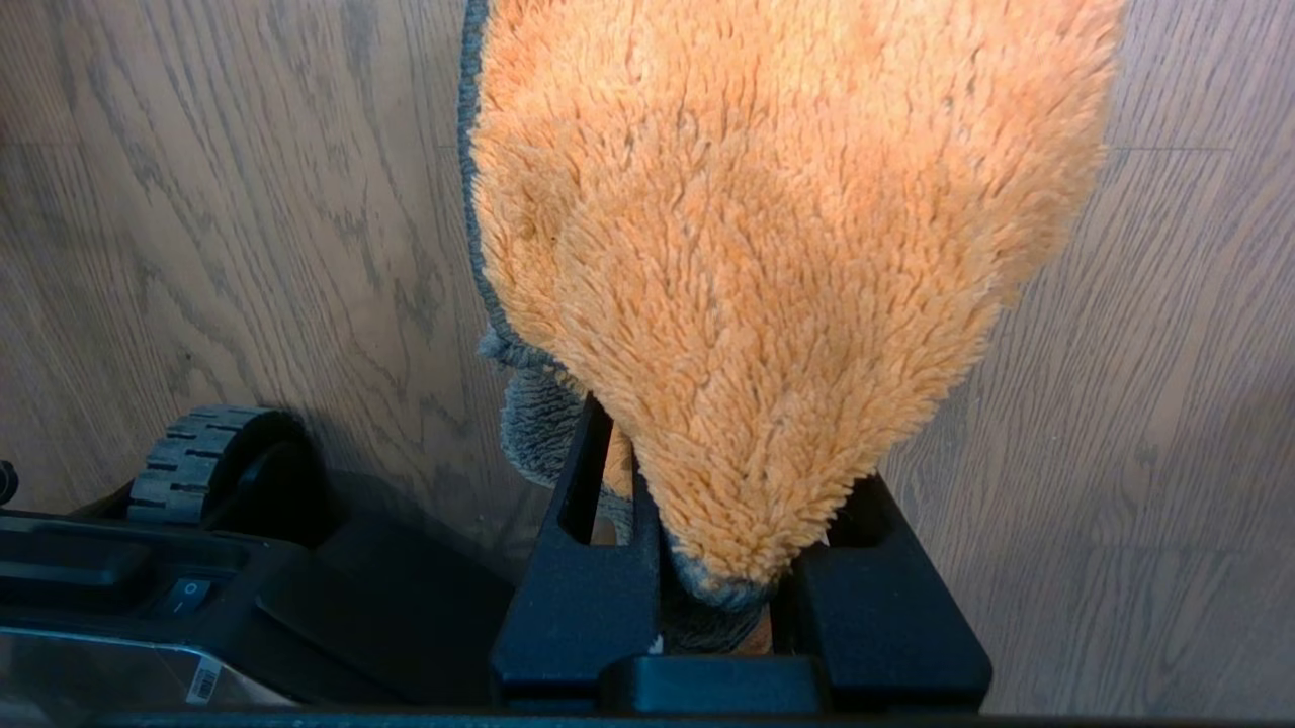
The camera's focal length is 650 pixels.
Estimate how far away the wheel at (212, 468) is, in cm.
45.4
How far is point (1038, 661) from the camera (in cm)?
56.0
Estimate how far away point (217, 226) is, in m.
0.463
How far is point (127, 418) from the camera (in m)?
0.536
